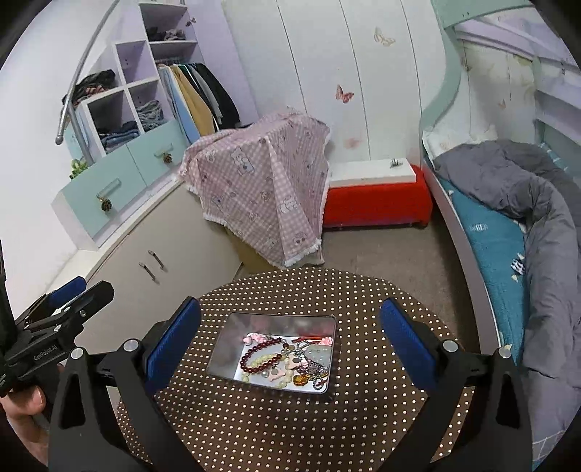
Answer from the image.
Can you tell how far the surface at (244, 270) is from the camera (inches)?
57.4 inches.
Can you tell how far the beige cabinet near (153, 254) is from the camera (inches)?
31.5 inches.
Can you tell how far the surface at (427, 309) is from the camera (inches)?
10.5 inches.
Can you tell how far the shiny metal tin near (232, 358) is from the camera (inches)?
10.6 inches.
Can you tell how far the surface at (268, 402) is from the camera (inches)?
9.1 inches.
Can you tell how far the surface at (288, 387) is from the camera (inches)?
9.5 inches.
